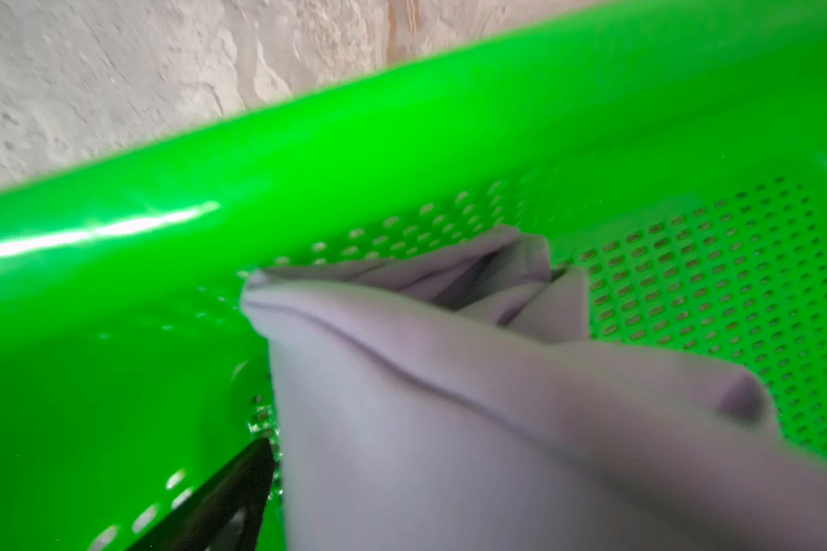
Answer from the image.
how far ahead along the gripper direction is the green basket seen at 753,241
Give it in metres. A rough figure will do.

0.09

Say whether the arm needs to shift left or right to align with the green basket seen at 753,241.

right

